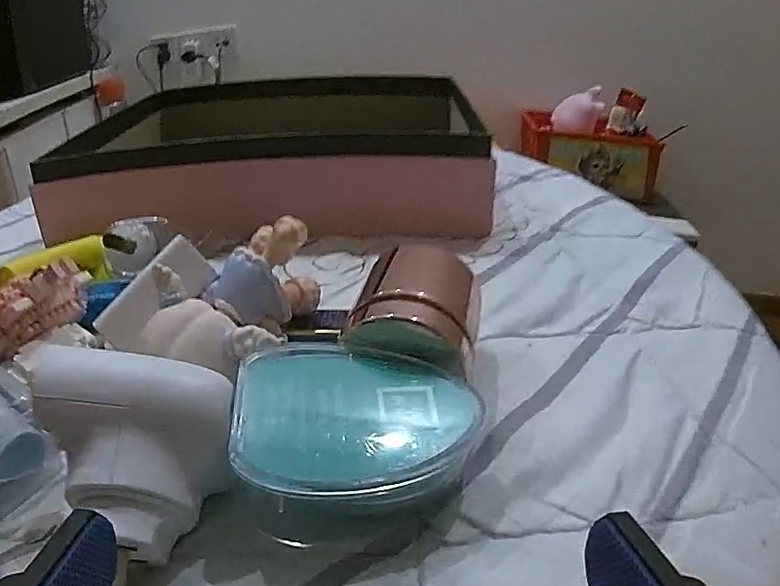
- Let me know whether the pale teal compact exceeds 3.2 centimeters in width. Yes or no?
- Yes.
